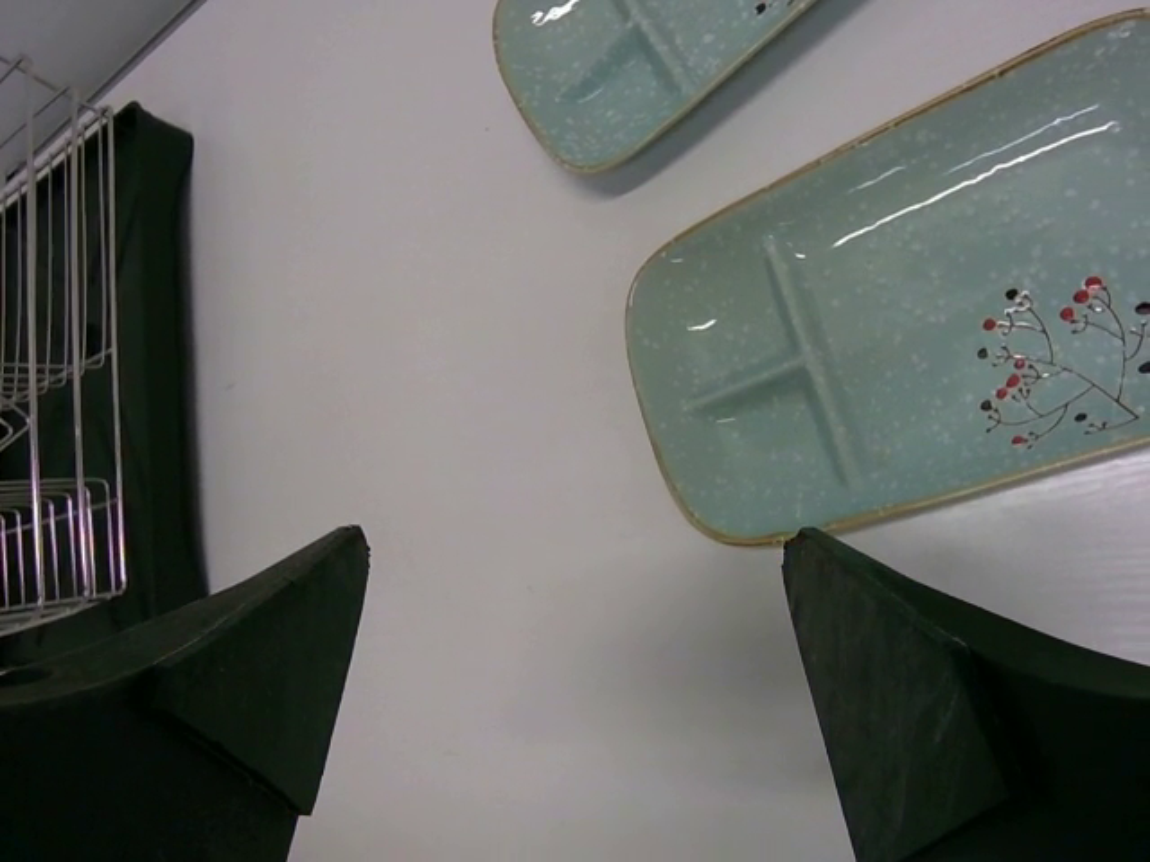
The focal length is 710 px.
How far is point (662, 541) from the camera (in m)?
0.32
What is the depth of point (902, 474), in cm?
25.4
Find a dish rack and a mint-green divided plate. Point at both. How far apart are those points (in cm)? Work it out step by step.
Dish rack: at (61, 516), depth ≈ 51.3 cm
Mint-green divided plate: at (904, 331), depth ≈ 26.4 cm
Gap in the image plane ≈ 51.4 cm
Depth gap = 51.3 − 26.4 = 24.9 cm
Total distance = √(gap in the image plane² + depth gap²) = √(51.4² + 24.9²) = 57.1 cm
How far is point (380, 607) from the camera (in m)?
0.41
